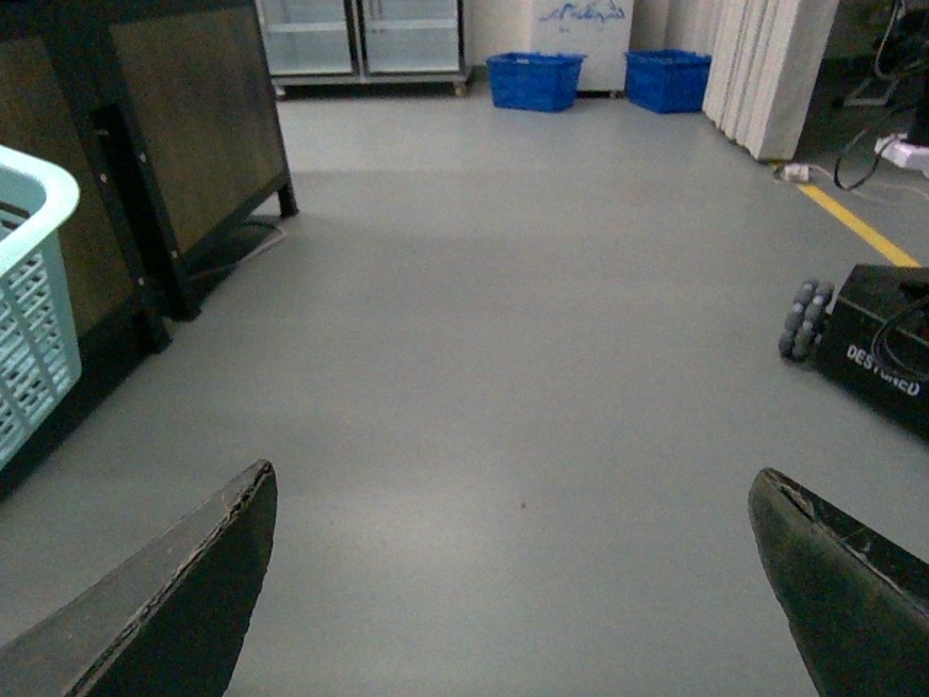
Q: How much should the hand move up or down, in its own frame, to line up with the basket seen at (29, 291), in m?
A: down by 0.088
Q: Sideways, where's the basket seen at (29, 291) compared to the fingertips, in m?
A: left by 0.306
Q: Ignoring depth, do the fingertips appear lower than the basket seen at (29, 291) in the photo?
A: yes
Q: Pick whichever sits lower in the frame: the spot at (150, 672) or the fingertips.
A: the spot at (150, 672)
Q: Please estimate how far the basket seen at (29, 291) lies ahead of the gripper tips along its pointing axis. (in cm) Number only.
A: 28.3
